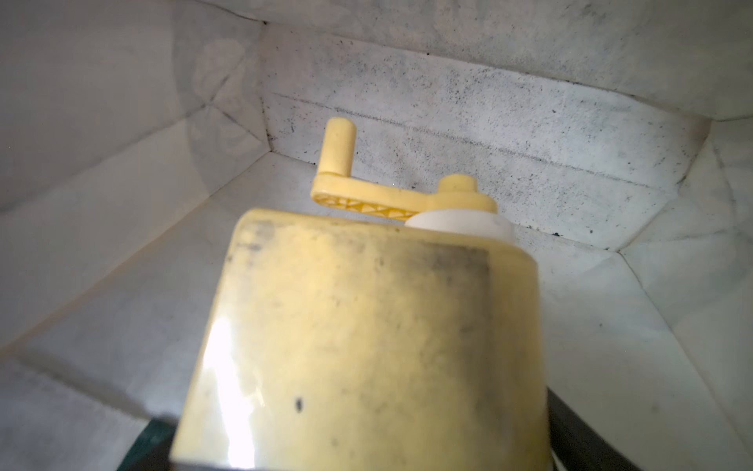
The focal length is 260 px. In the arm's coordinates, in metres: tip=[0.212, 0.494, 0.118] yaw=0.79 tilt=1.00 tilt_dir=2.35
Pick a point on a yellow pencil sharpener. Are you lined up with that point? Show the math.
Yellow pencil sharpener: pixel (367, 325)
Where the gripper would land if lowered straight down: (378, 380)
Gap right in the picture ≈ -0.003 m
Gap up in the picture ≈ 0.008 m
Picture right, in the arm's axes = (cos(yaw), sin(yaw)) = (cos(0.79), sin(0.79)) = (0.704, 0.710)
Picture up, in the arm's axes = (-sin(yaw), cos(yaw)) = (-0.710, 0.704)
Move = gap right · picture right + gap up · picture up = -0.003 · (0.704, 0.710) + 0.008 · (-0.710, 0.704) = (-0.008, 0.004) m
Goal = tip + move = (0.212, 0.494) + (-0.008, 0.004) = (0.204, 0.498) m
Length of the move = √((-0.008)² + 0.004²) = 0.009 m
Lined up (within 0.02 m)? 0.009 < 0.02, so yes
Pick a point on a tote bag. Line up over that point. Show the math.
Tote bag: pixel (530, 143)
Where the gripper would land if lowered straight down: (378, 380)
Gap right in the picture ≈ 0.120 m
Gap up in the picture ≈ 0.160 m
Picture right, in the arm's axes = (cos(yaw), sin(yaw)) = (cos(0.79), sin(0.79)) = (0.704, 0.710)
Picture up, in the arm's axes = (-sin(yaw), cos(yaw)) = (-0.710, 0.704)
Move = gap right · picture right + gap up · picture up = 0.120 · (0.704, 0.710) + 0.160 · (-0.710, 0.704) = (-0.029, 0.198) m
Goal = tip + move = (0.212, 0.494) + (-0.029, 0.198) = (0.183, 0.692) m
Length of the move = √((-0.029)² + 0.198²) = 0.200 m
Lined up to begin with (within 0.02 m)? 0.200 ≥ 0.02, so no
